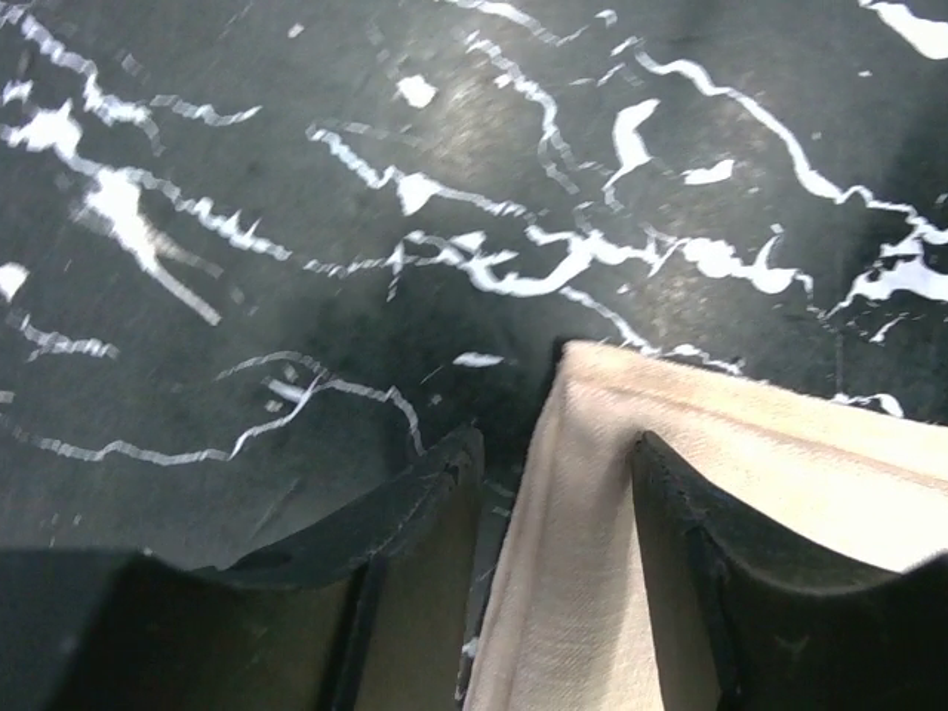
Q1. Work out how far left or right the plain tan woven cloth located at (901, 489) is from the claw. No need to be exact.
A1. right 4 inches

